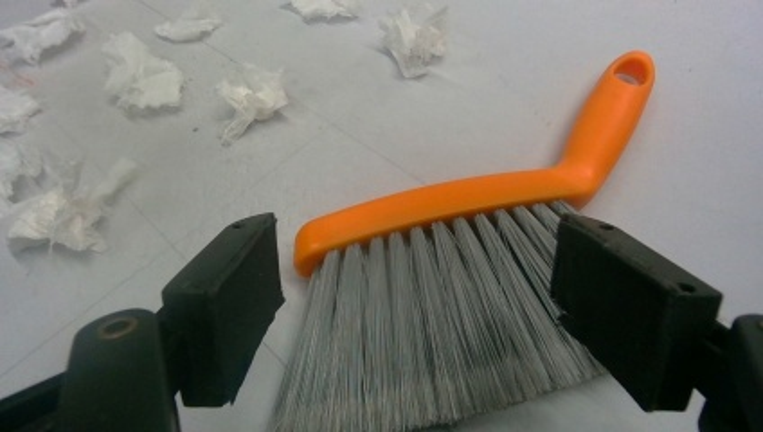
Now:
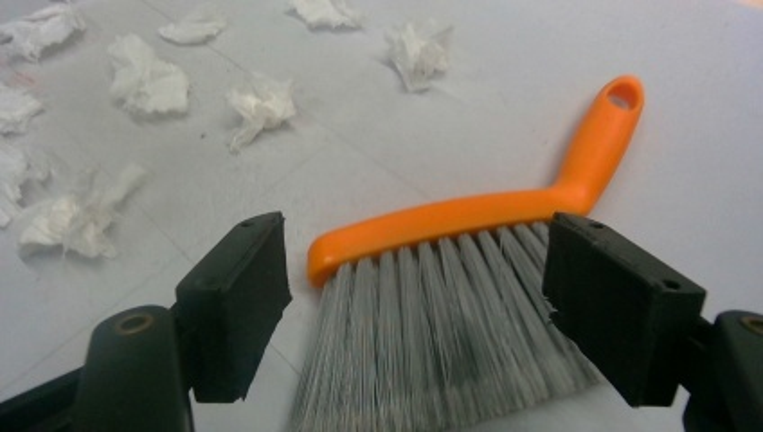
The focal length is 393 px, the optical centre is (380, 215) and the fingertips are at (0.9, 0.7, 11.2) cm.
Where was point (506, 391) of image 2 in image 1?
[504, 382]
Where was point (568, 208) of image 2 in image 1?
[573, 190]
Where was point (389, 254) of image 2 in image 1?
[379, 241]
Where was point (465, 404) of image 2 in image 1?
[458, 395]
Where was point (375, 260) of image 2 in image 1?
[364, 247]
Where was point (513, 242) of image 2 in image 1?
[512, 224]
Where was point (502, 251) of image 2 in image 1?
[501, 234]
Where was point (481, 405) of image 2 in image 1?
[476, 397]
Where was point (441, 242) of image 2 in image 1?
[435, 226]
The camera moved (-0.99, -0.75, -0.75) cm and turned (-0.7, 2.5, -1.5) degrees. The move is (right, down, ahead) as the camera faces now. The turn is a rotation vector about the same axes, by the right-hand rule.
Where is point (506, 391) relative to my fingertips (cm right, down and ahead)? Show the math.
Same point in image 1: (504, 382)
Lens distortion: small
With the camera's turn undone = (504, 382) rotated by (0.7, -2.5, 1.5) degrees = (481, 377)
Shift in x = 481 - 506 = -25 px
Pixels from centre = 481 - 380 = 101 px
Depth = (focal length · move right - pixels from centre · move ahead) / shift = (393 · (-0.99) - 101 · (-0.75)) / (-25) = (-389.07 - (-75.75)) / (-25) = -313.32 / (-25) = 12.5 cm
Right of the camera = (x - centre x) · depth / focal length = (506 - 380) · 12.5 / 393 = 4.0 cm
Down from the camera = (y - centre y) · depth / focal length = (391 - 215) · 12.5 / 393 = 5.6 cm
From the fingertips = (right, down, depth) - fingertips = (4.0, 5.6, 12.5) - (0.9, 0.7, 11.2) = (3.1, 4.9, 1.3) cm
Between the fingers? no
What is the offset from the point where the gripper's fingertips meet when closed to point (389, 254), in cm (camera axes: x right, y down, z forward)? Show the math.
Same point in image 1: (379, 241)
Lens distortion: small
With the camera's turn undone = (379, 241) rotated by (0.7, -2.5, 1.5) degrees = (361, 236)
Shift in x = 361 - 389 = -28 px
Pixels from centre = 361 - 380 = -19 px
Depth = (focal length · move right - pixels from centre · move ahead) / shift = (393 · (-0.99) - (-19) · (-0.75)) / (-28) = (-389.07 - 14.25) / (-28) = -403.32 / (-28) = 14.4 cm
Right of the camera = (x - centre x) · depth / focal length = (389 - 380) · 14.4 / 393 = 0.3 cm
Down from the camera = (y - centre y) · depth / focal length = (254 - 215) · 14.4 / 393 = 1.4 cm
From the fingertips = (right, down, depth) - fingertips = (0.3, 1.4, 14.4) - (0.9, 0.7, 11.2) = (-0.6, 0.7, 3.2) cm
Between the fingers? no
